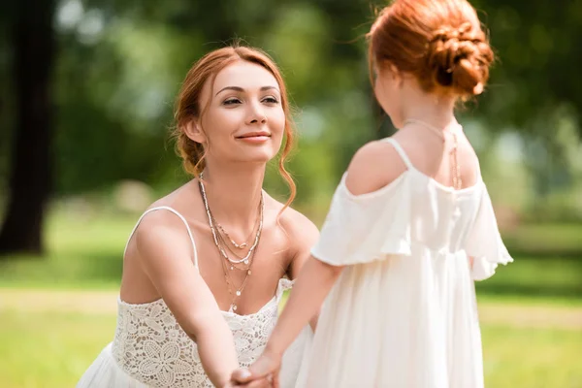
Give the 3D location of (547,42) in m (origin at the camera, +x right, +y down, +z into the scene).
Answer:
(5.75, -3.40, 33.80)

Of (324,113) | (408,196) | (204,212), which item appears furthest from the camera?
(324,113)

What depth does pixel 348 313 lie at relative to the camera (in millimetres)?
5131

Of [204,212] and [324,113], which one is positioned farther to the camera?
[324,113]

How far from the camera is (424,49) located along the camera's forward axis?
16.2 ft

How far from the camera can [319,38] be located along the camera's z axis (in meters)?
46.3

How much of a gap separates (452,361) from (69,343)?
31.4ft

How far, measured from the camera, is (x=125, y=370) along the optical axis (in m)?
6.56

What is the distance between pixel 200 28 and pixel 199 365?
86.0 feet

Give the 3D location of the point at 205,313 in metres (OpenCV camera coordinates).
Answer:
(-0.33, 0.46, 5.75)

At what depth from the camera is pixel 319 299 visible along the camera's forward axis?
507cm

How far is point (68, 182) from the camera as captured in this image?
68.5 metres

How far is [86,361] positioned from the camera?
42.2ft

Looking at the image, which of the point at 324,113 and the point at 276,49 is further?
the point at 324,113

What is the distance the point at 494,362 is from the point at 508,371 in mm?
650

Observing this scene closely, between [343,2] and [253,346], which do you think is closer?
[253,346]

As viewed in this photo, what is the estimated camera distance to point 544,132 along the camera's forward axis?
45904mm

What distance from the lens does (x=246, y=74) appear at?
630 centimetres

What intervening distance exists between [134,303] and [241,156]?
836mm

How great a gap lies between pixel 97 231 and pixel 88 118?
4877mm

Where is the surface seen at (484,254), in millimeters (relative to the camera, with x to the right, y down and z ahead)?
(698, 219, 5441)

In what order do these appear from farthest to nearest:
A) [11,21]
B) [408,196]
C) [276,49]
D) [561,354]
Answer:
[276,49] → [11,21] → [561,354] → [408,196]

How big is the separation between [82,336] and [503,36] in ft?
62.0
